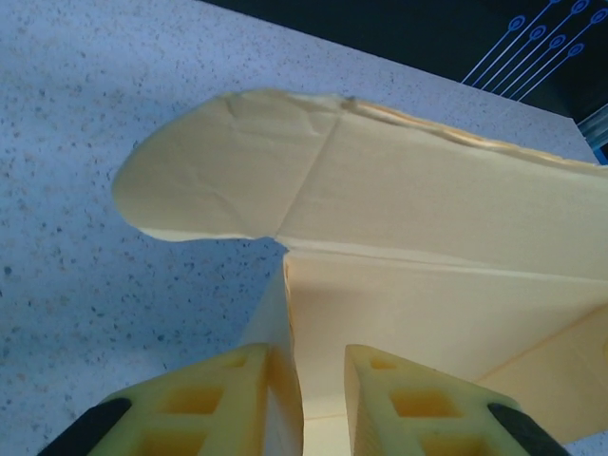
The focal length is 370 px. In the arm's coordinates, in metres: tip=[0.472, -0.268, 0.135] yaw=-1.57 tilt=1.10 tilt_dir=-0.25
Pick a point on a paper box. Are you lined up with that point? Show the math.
Paper box: pixel (448, 247)
Where the gripper would land if lowered vertically: (206, 412)
Error right in the picture ~ 0.034 m
Error up in the picture ~ 0.032 m
Picture right, in the arm's axes = (cos(yaw), sin(yaw)) = (cos(-1.57), sin(-1.57)) = (0.001, -1.000)
Picture up, in the arm's axes = (-sin(yaw), cos(yaw)) = (1.000, 0.001)
Move = error right * picture right + error up * picture up = 0.034 * (0.001, -1.000) + 0.032 * (1.000, 0.001) = (0.032, -0.034) m
New position = tip + move = (0.472, -0.268) + (0.032, -0.034) = (0.504, -0.302) m
Length of the move = sqrt(0.032**2 + (-0.034)**2) = 0.047 m
Lined up (within 0.02 m)? 0.047 >= 0.02, so no
